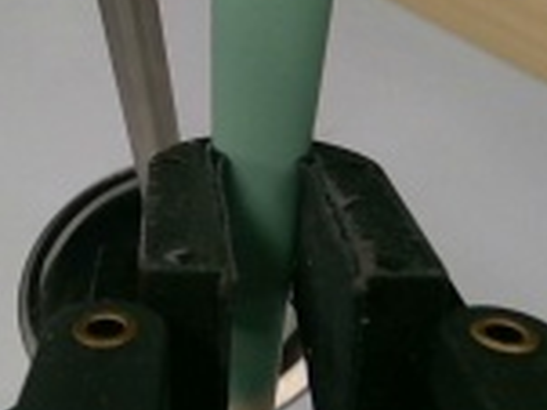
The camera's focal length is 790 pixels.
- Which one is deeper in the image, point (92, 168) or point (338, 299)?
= point (92, 168)
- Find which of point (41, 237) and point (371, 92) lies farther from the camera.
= point (371, 92)
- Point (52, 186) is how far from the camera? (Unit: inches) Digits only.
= 15
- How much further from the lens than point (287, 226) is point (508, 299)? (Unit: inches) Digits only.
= 10
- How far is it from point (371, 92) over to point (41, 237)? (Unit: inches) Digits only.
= 7
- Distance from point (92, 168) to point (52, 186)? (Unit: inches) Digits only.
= 1
